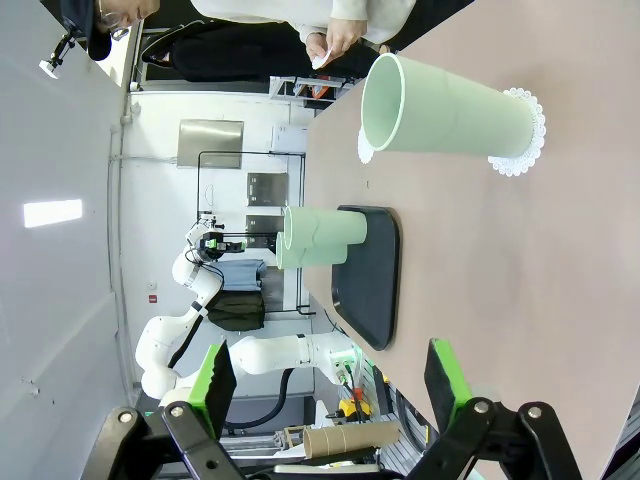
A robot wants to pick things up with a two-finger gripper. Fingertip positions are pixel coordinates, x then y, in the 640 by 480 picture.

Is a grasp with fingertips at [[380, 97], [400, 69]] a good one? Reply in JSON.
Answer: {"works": false, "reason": "finger_hits_object"}

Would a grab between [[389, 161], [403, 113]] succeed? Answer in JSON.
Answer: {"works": true}

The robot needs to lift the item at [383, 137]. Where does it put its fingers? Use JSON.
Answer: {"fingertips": [[422, 156], [431, 53]]}

